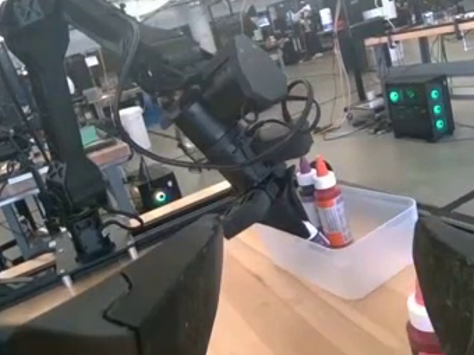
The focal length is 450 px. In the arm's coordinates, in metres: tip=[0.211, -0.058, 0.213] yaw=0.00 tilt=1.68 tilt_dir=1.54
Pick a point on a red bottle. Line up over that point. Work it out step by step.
Red bottle: pixel (428, 351)
Going straight down, the gripper lands: below the image
Offset right in the image ~ 0.046 m
Offset up in the image ~ 0.152 m
Image right, in the arm's axes = (cos(yaw), sin(yaw)) = (cos(0.00), sin(0.00)) = (1.000, 0.000)
Image up, in the arm's axes = (-sin(yaw), cos(yaw)) = (0.000, 1.000)
Move = offset right * image right + offset up * image up = 0.046 * (1.000, 0.000) + 0.152 * (0.000, 1.000) = (0.046, 0.152) m
New position = tip + move = (0.211, -0.058) + (0.046, 0.152) = (0.257, 0.094) m
Length of the move = sqrt(0.046**2 + 0.152**2) = 0.159 m
Lined up to begin with (within 0.02 m)? 0.159 >= 0.02, so no
